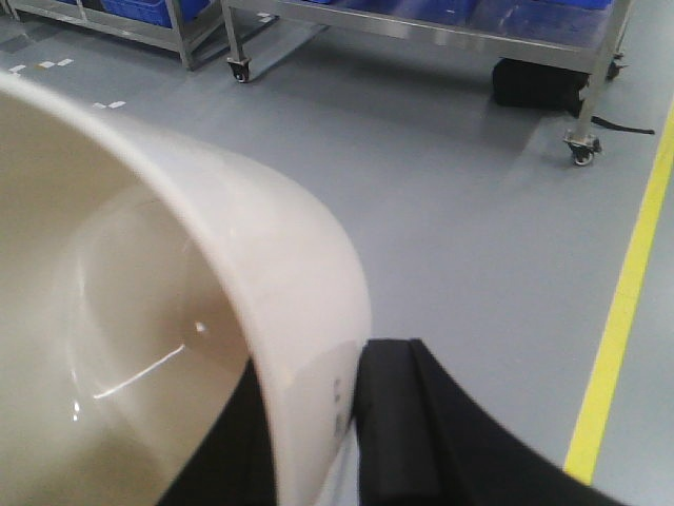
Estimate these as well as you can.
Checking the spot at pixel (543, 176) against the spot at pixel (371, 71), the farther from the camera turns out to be the spot at pixel (371, 71).
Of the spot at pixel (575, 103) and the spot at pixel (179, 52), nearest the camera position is the spot at pixel (575, 103).
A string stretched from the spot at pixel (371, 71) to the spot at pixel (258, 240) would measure 225 centimeters.
